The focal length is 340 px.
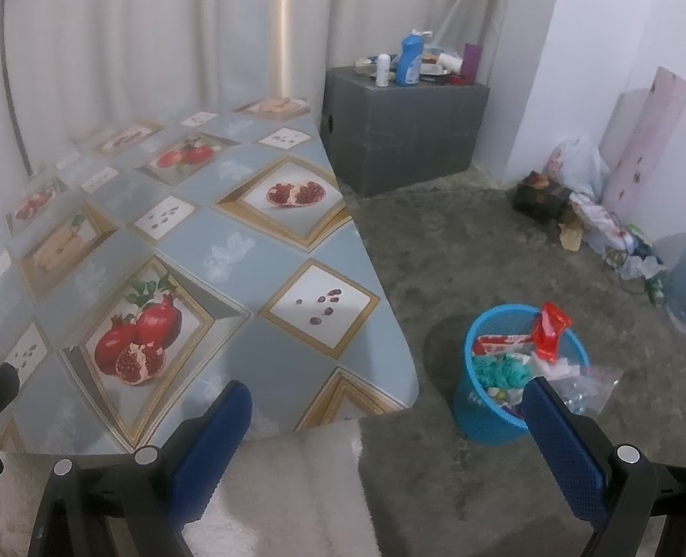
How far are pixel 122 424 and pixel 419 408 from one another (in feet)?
1.956

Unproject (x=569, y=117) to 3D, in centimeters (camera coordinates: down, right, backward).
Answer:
(-70.5, 92.5, -107.5)

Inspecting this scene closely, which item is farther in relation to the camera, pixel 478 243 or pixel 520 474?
pixel 478 243

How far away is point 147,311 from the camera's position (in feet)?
0.739

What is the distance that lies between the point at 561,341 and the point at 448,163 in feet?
3.032

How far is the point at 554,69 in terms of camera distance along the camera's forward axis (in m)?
0.910

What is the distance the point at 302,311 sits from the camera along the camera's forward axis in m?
0.227

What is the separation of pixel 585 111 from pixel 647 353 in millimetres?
1042

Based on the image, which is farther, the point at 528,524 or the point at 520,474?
the point at 520,474

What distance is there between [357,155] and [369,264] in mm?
906

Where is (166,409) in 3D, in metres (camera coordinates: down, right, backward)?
(0.077, -0.110, -0.176)

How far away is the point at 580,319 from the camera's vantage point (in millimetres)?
807

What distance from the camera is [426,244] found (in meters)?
0.998

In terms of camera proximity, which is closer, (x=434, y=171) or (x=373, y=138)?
(x=373, y=138)

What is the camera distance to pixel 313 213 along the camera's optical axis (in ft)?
0.992

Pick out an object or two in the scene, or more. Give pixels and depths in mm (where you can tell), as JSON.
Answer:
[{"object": "red packet", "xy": [550, 331], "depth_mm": 513}, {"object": "clear bag", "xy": [588, 387]}, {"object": "grey box", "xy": [407, 129], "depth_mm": 1032}, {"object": "blue mesh bin", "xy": [494, 414]}]

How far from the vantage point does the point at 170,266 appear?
10.12 inches

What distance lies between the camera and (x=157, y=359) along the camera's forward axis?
0.651ft
